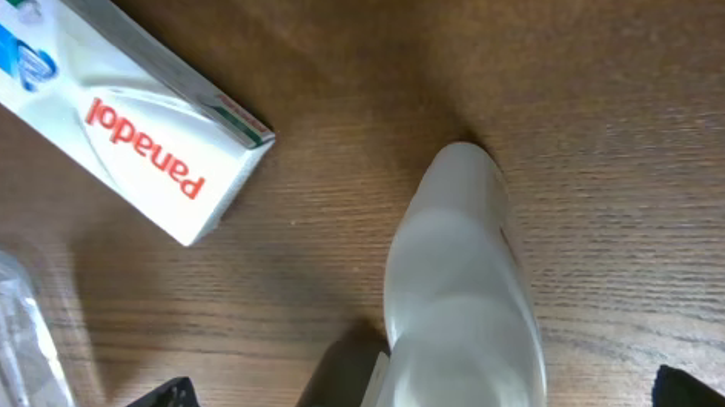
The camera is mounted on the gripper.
1. For this image, determine the depth of the spot at pixel 83,364. Measure in cm.
26.6
2. Tell me the distance from the viewpoint to the spot at pixel 43,251. Measure in cm.
24.9
3. From this vantage point, how far off is the spot at pixel 361,314? Measure in cm.
21.8
4. Tell me the depth offset from the spot at pixel 541,240 to the spot at pixel 20,228. Measure in cm.
5.9
